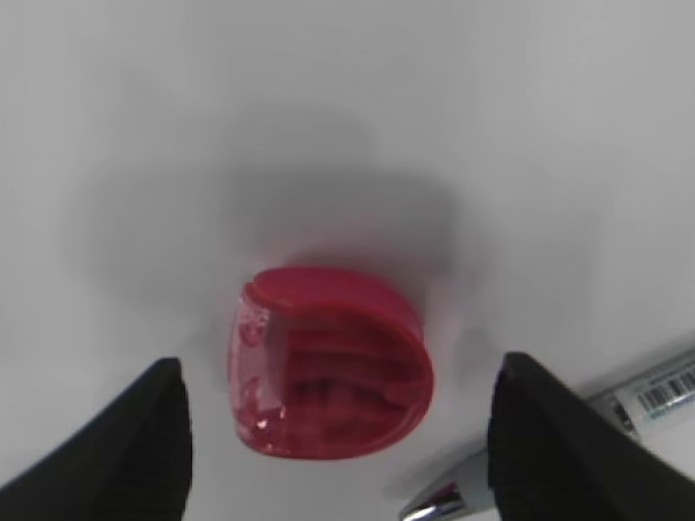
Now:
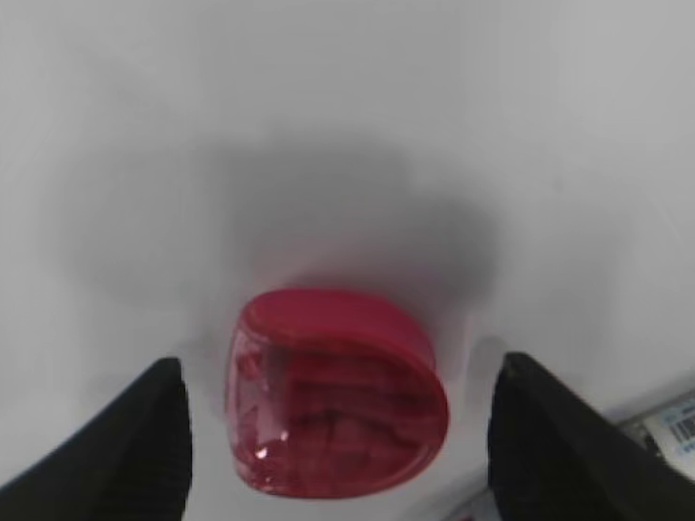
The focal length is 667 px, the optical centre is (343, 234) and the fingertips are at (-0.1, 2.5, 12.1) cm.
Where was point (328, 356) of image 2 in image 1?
[323, 327]
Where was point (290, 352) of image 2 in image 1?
[289, 324]
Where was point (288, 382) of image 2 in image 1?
[286, 351]
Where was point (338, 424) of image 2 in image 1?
[332, 391]
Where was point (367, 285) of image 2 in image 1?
[359, 265]
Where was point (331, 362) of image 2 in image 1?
[327, 332]
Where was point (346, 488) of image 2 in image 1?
[339, 450]
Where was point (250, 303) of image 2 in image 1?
[251, 280]
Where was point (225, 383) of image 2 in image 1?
[228, 354]
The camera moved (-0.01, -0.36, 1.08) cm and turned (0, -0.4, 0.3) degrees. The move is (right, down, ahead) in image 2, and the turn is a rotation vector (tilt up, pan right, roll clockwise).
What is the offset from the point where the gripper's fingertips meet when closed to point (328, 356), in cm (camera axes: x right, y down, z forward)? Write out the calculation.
In image 1: (323, 327)
Lens distortion: small
Without the rotation = (323, 327) rotated by (0, 0.4, -0.3) degrees = (328, 327)
Shift in y = 327 - 356 = -29 px
Pixels from centre = 327 - 234 = 93 px
Depth = (focal length * move down - pixels from centre * move ahead) / shift = (667 * (-0.36) - 93 * 1.08) / (-29) = (-240.12 - 100.44) / (-29) = -340.56 / (-29) = 11.7 cm
Right of the camera = (x - centre x) * depth / focal length = (328 - 343) * 11.7 / 667 = -0.3 cm
Down from the camera = (y - centre y) * depth / focal length = (356 - 234) * 11.7 / 667 = 2.1 cm
Offset = (right, down, depth) - fingertips = (-0.3, 2.1, 11.7) - (-0.1, 2.5, 12.1) = (-0.2, -0.4, -0.4) cm
Would closing now pinch that exact spot? yes
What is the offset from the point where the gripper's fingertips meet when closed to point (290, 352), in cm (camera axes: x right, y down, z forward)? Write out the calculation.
In image 1: (289, 324)
Lens distortion: small
Without the rotation = (289, 324) rotated by (0, 0.4, -0.3) degrees = (294, 324)
Shift in y = 324 - 352 = -28 px
Pixels from centre = 324 - 234 = 90 px
Depth = (focal length * move down - pixels from centre * move ahead) / shift = (667 * (-0.36) - 90 * 1.08) / (-28) = (-240.12 - 97.2) / (-28) = -337.32 / (-28) = 12.0 cm
Right of the camera = (x - centre x) * depth / focal length = (290 - 343) * 12.0 / 667 = -1.0 cm
Down from the camera = (y - centre y) * depth / focal length = (352 - 234) * 12.0 / 667 = 2.1 cm
Offset = (right, down, depth) - fingertips = (-1.0, 2.1, 12.0) - (-0.1, 2.5, 12.1) = (-0.9, -0.4, -0.1) cm
Would closing now pinch that exact spot? yes
